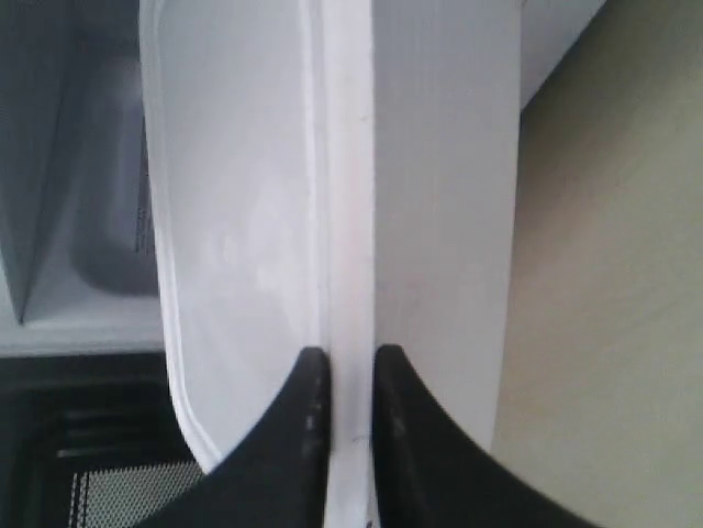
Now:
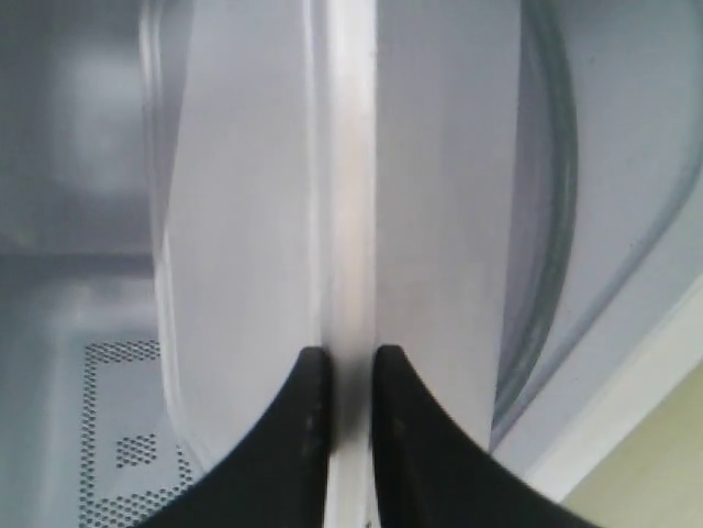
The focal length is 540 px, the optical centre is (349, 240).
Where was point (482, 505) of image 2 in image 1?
on the gripper
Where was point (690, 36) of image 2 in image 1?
out of view
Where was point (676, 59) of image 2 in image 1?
out of view
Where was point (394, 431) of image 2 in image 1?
on the gripper
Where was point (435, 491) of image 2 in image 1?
on the gripper
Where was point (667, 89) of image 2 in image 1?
out of view
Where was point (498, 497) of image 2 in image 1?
on the gripper
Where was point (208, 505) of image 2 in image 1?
on the gripper
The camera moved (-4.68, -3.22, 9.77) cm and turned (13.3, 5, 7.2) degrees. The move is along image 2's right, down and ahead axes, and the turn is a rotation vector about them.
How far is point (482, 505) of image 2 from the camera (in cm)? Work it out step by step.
In image 1: it moves with the camera, so can't triangulate
Depth by eye: about 6.3 cm
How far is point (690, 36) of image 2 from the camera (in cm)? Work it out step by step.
In image 1: out of view, so can't triangulate
Depth by eye: about 11.9 cm
